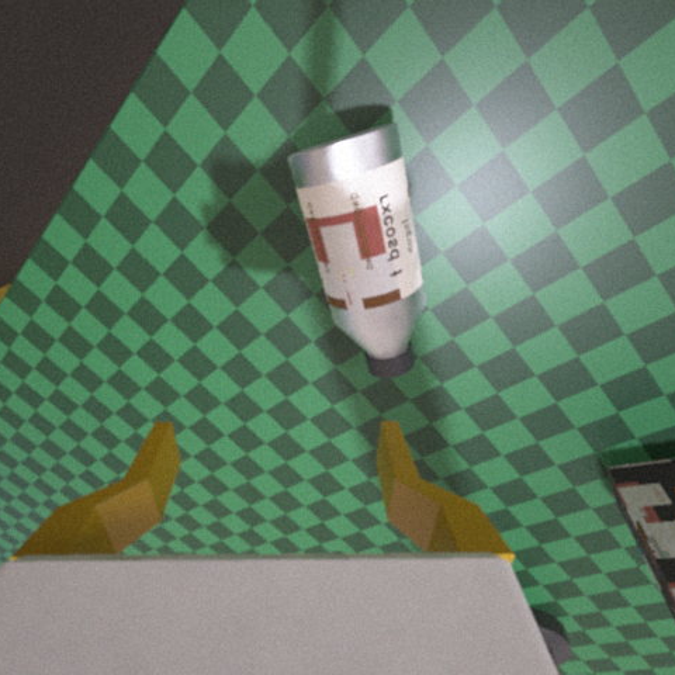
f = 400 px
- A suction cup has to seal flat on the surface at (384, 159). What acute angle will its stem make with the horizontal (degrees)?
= 41
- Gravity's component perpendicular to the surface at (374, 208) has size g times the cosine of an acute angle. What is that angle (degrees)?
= 27
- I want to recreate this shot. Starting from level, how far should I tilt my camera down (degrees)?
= 58
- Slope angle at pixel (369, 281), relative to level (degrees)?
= 6
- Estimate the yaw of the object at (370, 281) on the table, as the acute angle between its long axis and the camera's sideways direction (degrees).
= 76
